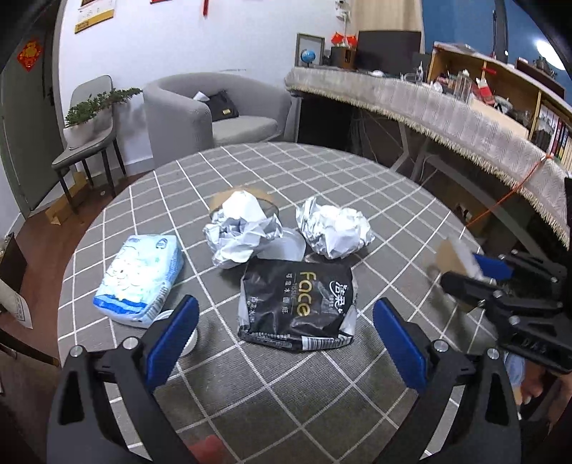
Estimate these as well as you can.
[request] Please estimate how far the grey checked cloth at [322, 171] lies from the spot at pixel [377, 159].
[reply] Approximately 1335 millimeters
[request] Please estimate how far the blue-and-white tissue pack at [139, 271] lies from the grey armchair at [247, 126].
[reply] Approximately 1011 millimeters
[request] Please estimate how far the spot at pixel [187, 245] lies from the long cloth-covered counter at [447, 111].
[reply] Approximately 860 millimeters
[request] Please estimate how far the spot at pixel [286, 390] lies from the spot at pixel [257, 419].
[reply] Approximately 24 millimeters
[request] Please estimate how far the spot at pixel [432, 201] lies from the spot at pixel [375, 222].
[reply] Approximately 141 millimeters
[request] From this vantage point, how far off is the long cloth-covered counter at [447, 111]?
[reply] Approximately 512 millimeters
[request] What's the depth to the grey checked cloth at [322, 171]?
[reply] Approximately 300 millimeters
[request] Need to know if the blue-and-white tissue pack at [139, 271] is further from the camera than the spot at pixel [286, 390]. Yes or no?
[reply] Yes
